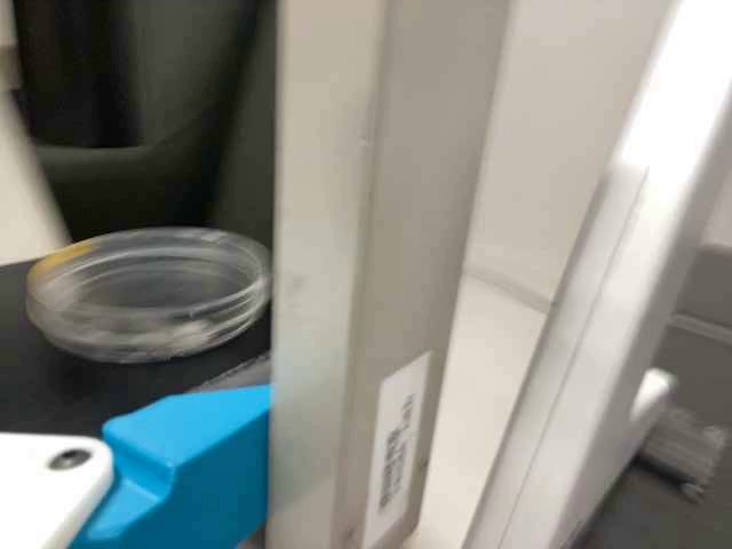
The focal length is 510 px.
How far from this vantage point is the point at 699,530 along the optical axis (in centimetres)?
16.7
